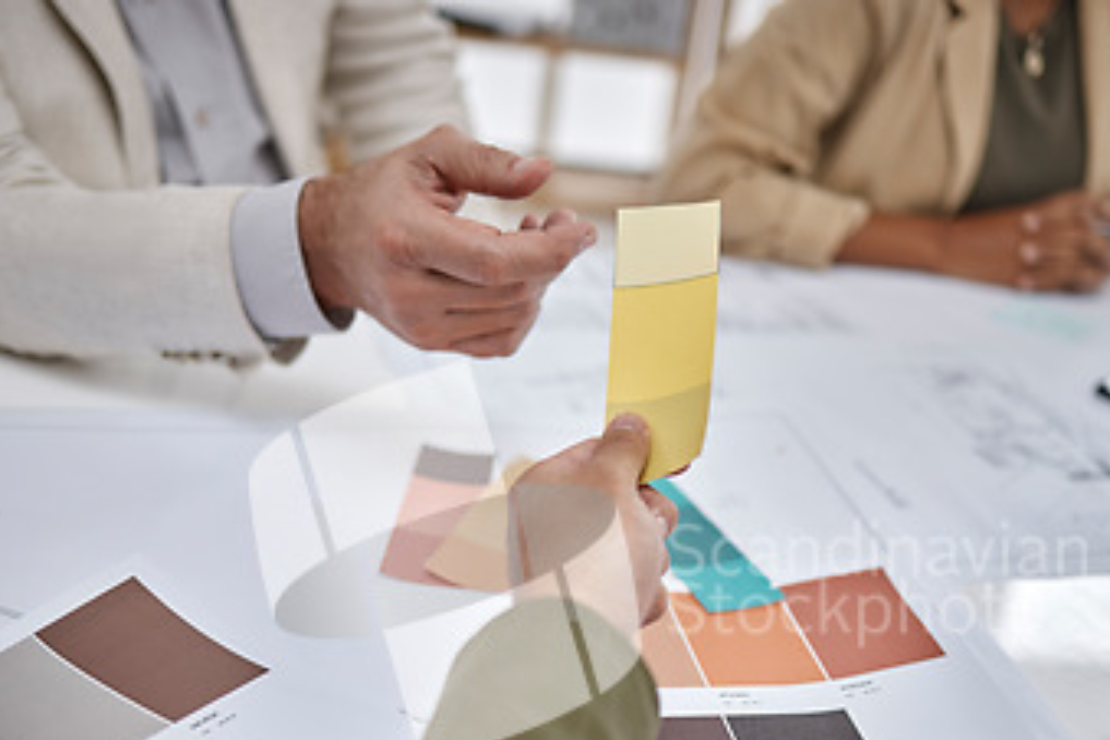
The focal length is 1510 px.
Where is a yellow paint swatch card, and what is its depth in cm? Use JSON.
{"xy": [666, 325], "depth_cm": 76.0}
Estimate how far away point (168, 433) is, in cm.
85.2
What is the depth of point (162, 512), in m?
0.784
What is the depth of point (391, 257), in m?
0.846
